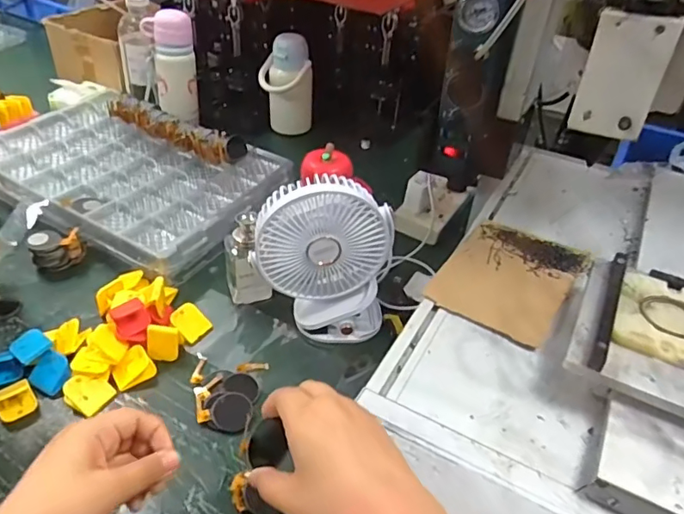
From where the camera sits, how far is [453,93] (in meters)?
0.635

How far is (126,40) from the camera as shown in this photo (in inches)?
38.79

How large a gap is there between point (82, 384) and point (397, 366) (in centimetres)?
34.3

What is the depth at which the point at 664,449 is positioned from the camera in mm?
351

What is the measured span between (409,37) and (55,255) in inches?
28.78

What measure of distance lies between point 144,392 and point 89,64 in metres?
0.796

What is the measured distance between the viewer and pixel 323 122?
1177mm

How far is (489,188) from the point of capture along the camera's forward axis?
0.697 metres

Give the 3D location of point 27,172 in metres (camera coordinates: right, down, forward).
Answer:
(-0.490, -0.131, 0.813)

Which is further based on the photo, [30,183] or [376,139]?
[376,139]

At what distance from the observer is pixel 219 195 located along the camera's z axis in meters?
0.809

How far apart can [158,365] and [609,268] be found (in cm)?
47.8

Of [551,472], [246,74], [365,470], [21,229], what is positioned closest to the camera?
[365,470]

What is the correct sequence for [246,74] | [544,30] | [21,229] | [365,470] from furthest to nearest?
1. [246,74]
2. [21,229]
3. [544,30]
4. [365,470]

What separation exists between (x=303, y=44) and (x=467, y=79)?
0.461m

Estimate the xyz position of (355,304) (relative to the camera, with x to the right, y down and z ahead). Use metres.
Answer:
(0.017, 0.058, 0.651)

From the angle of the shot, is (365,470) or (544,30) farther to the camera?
(544,30)

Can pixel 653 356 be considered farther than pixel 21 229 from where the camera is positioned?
No

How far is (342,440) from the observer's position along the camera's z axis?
0.305 meters

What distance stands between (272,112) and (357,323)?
56.3 cm

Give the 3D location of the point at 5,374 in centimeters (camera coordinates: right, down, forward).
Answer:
(-36.7, 12.8, 56.9)

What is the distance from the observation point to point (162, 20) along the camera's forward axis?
942mm

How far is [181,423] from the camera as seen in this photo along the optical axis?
0.543 meters
